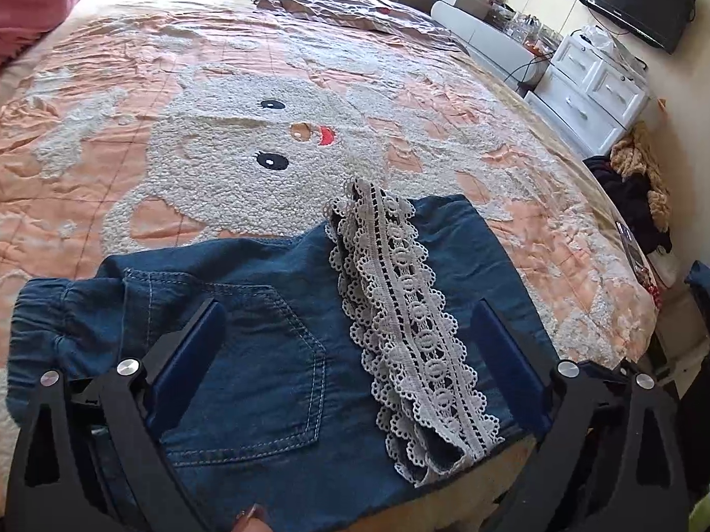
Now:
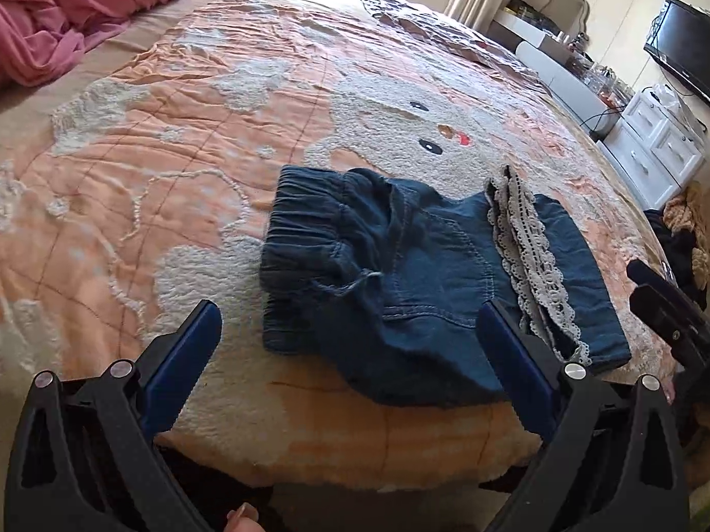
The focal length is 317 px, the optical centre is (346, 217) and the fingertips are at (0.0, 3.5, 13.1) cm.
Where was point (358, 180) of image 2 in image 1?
[88, 291]
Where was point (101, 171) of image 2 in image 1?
out of view
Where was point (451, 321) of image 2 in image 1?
[231, 460]
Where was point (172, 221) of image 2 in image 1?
out of view
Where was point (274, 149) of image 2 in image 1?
[75, 223]
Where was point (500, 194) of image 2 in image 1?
[345, 225]
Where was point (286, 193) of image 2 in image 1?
[16, 331]
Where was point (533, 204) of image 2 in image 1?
[408, 221]
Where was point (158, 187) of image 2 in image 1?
out of view
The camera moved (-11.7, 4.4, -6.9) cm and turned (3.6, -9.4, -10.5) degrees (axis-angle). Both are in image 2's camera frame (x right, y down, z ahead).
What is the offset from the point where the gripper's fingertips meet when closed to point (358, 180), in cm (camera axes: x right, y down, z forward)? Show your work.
In image 1: (88, 291)
Lens distortion: too large to triangulate
Depth by eye ≈ 19.5 cm
Right of the camera = (x − centre x) × depth ÷ focal length = (358 − 346) × 19.5 ÷ 317 = 0.7 cm
Down from the camera = (y − centre y) × depth ÷ focal length = (180 − 217) × 19.5 ÷ 317 = -2.3 cm
From the fingertips = (right, down, depth) − fingertips = (0.7, -2.3, 19.5) − (0.0, 3.5, 13.1) = (0.7, -5.8, 6.4) cm
Between the fingers? no
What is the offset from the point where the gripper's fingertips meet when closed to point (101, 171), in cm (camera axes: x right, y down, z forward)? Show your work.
In image 1: out of view, so can't triangulate
Depth by eye ≈ 19.7 cm
Right of the camera ≈ -19.8 cm
Down from the camera ≈ -3.7 cm
From the fingertips = (right, down, depth) − fingertips = (-19.8, -3.7, 19.7) − (0.0, 3.5, 13.1) = (-19.8, -7.2, 6.6) cm
Between the fingers? no
